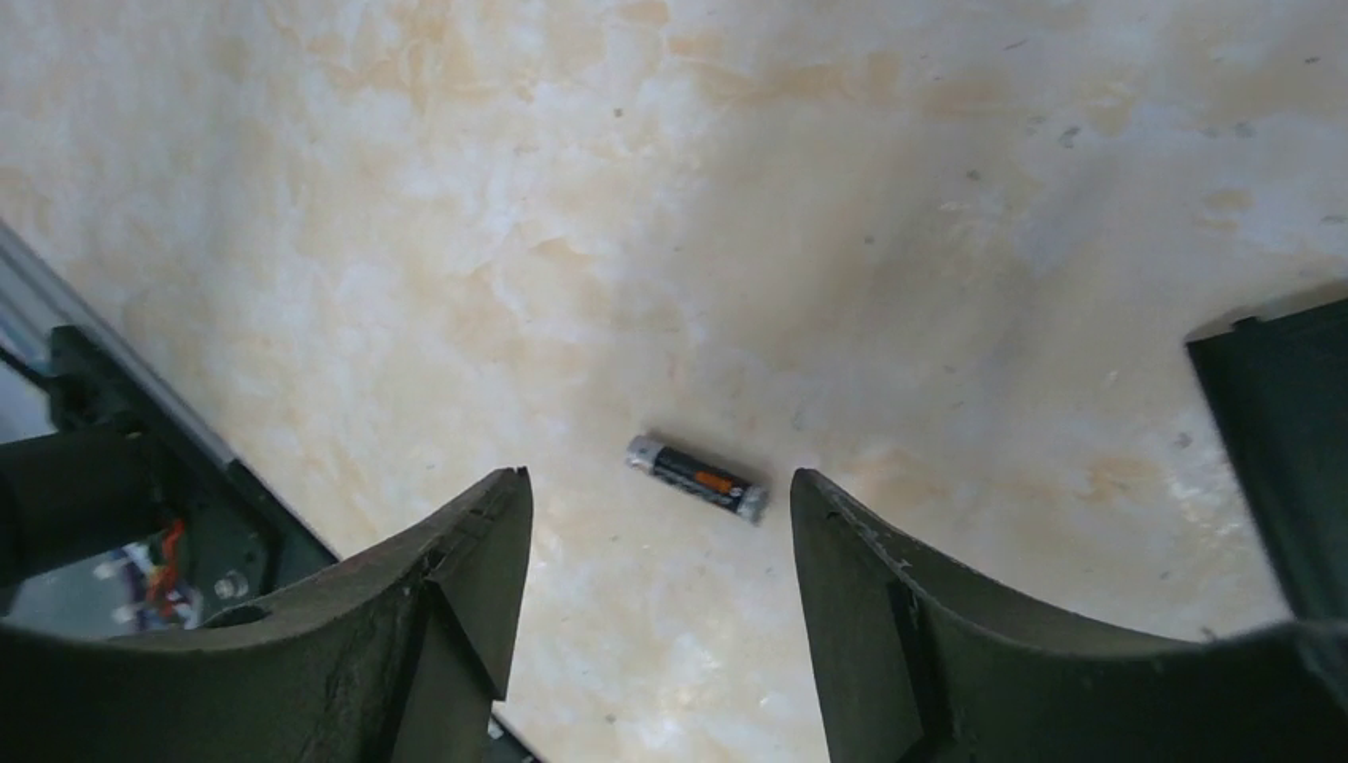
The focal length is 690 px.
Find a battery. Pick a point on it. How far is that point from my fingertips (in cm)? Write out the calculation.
Where the fingertips would meet: pixel (656, 481), depth ≈ 14.9 cm
Battery: pixel (681, 469), depth ≈ 19.8 cm
Forward = object depth - fingertip depth = 19.8 - 14.9 = 4.9 cm
Right of the fingertips ≈ 0.6 cm
Down from the fingertips ≈ 0.3 cm
Straight-line distance = sqrt(forward^2 + right^2 + down^2) = sqrt(4.9^2 + 0.6^2 + 0.3^2) = 4.9 cm
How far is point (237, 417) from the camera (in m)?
0.317
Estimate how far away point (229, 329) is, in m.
0.305
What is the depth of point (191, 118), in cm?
28.5
